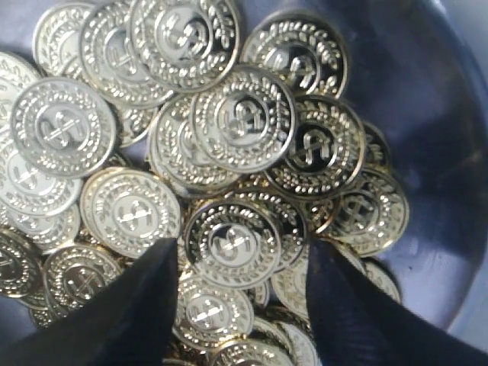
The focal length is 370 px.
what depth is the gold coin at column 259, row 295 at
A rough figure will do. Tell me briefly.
It's roughly 141 millimeters from the lens.
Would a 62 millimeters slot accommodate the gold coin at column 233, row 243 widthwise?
yes
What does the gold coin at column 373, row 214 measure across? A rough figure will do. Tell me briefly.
The gold coin at column 373, row 214: about 24 millimeters.
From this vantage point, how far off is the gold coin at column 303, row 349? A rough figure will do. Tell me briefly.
Somewhere near 143 millimeters.
